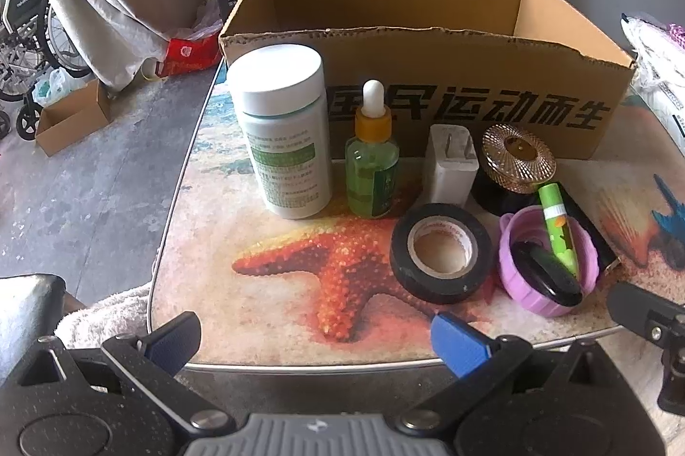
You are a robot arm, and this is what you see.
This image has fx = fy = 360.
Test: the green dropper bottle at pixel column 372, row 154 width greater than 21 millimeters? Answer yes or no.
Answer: Yes
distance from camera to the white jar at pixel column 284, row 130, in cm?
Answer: It's 18.5 centimeters away.
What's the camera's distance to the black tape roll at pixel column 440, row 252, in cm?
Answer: 22.1 centimeters or so.
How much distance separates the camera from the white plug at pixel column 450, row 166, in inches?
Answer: I'd say 8.1 inches.
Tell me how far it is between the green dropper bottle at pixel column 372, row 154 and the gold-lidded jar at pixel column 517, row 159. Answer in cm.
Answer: Around 10.3 centimeters, point to point.
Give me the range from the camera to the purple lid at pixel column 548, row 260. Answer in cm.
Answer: 18.6 centimeters or so.
